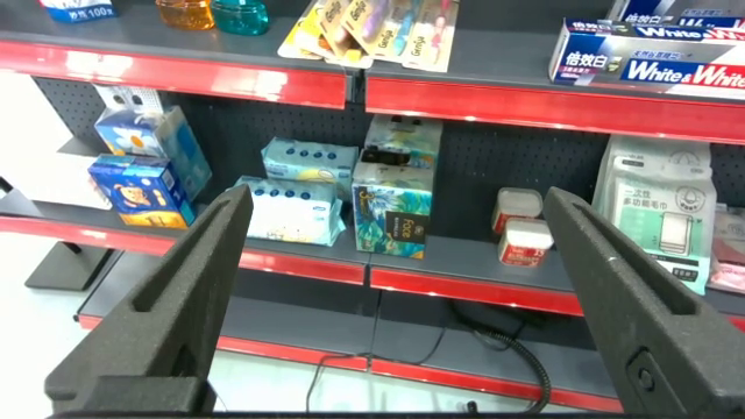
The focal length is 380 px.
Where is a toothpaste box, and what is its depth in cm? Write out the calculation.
Pixel: (676, 59)
Opposite edges: (646, 91), (650, 26)
Span in the image = sqrt((650 - 646)^2 + (91 - 26)^2) = 65 px
Real span: about 6.5 cm
Distance = focal length * real span / span in the image = 380 * 6.5 / 65 = 38.0 cm
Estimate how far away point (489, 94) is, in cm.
42.7
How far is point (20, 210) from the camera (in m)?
0.809
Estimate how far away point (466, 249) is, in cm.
76.0
